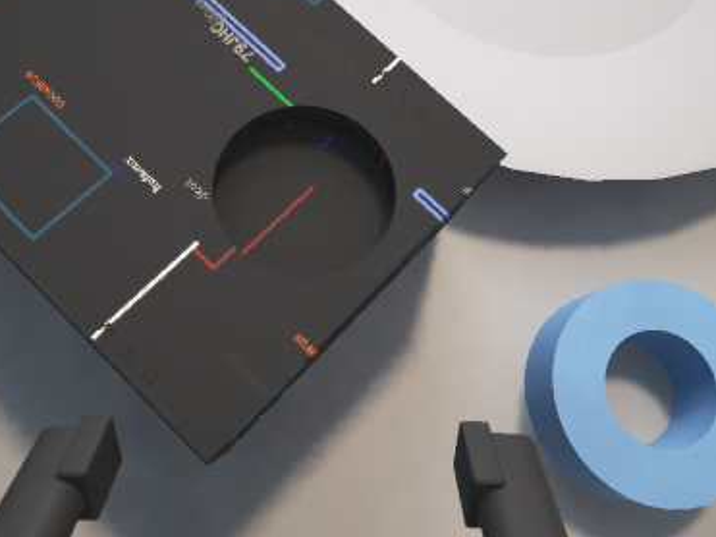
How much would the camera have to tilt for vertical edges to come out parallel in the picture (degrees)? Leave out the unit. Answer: 74
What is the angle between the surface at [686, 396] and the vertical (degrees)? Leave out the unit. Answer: 0
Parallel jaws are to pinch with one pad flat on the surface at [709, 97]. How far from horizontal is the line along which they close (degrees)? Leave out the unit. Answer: 68
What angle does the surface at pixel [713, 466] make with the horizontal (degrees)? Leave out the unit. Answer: 0
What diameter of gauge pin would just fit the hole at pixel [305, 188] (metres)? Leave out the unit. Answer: 0.04
